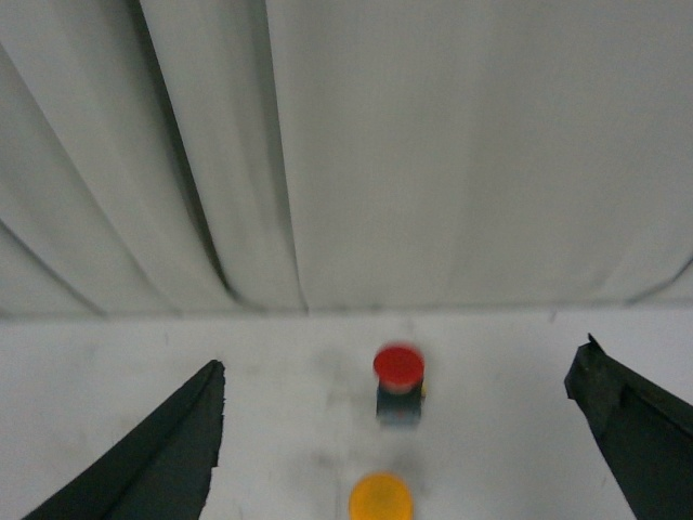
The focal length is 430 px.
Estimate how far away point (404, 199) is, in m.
0.319
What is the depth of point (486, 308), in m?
0.431
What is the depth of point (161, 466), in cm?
7.2
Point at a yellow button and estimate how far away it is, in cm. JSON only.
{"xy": [379, 498], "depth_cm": 25.3}
